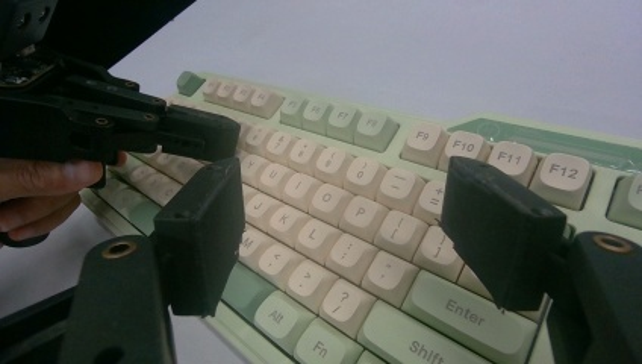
Work out whether the surface at (471, 97) or the surface at (38, 191) is the more distant one. Answer in a sentence. -> Given the surface at (471, 97) and the surface at (38, 191), the farther one from the lens is the surface at (471, 97).
delta depth the surface at (279, 196) vs the surface at (468, 220)? Use cm. Answer in a sentence. -> The difference in camera distance, the surface at (279, 196) minus the surface at (468, 220), is 8.7 centimeters.
Compared with the surface at (244, 181), is the surface at (417, 340) closer to the camera? Answer yes or no. -> yes
How far does the surface at (299, 152) lie from the point of view of this shot? Use cm. Answer in a sentence. -> Measured from the camera, the surface at (299, 152) is 18.0 centimeters away.
In three-dimensional space, how far apart are the surface at (244, 181) and the surface at (468, 220)? Use cm. Answer in a sentence. -> A string stretched from the surface at (244, 181) to the surface at (468, 220) would measure 13.3 centimeters.
